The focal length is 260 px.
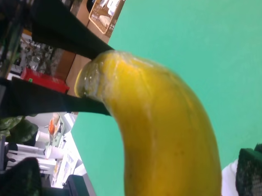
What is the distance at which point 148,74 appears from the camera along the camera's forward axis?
106mm

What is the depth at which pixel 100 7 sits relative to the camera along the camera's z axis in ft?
4.39

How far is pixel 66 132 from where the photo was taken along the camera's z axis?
4.962ft

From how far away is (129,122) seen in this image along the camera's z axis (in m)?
0.10

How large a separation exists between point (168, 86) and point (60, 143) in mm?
1463

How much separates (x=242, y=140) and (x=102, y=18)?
113.3 centimetres

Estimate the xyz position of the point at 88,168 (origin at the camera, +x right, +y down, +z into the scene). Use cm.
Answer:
(-9.3, 15.6, 56.5)

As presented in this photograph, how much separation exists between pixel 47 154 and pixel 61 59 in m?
2.43

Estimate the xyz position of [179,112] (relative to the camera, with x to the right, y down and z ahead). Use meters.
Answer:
(0.018, 0.005, 0.092)

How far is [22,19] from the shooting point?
0.16 metres

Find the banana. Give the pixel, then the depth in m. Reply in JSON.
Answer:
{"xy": [165, 135], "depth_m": 0.089}

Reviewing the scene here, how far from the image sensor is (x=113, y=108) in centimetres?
11.6

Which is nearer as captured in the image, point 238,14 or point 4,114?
point 4,114

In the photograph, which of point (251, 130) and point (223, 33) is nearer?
point (251, 130)

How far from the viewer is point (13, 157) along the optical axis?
1.31 meters

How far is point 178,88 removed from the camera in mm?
101

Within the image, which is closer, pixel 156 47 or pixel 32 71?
pixel 156 47

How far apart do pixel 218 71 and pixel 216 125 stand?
74 mm
